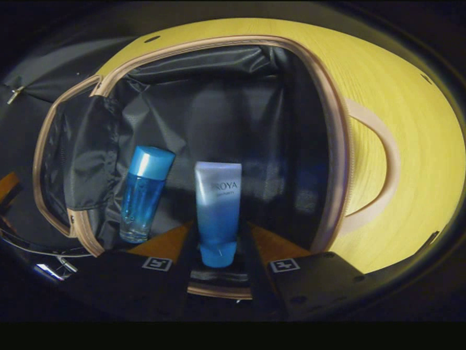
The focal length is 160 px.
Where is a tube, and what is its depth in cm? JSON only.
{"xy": [218, 175], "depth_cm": 11.8}
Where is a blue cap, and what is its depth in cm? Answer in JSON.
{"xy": [218, 253], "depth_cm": 13.1}
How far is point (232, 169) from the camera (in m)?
0.119
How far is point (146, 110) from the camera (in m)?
0.182
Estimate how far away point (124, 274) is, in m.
0.052
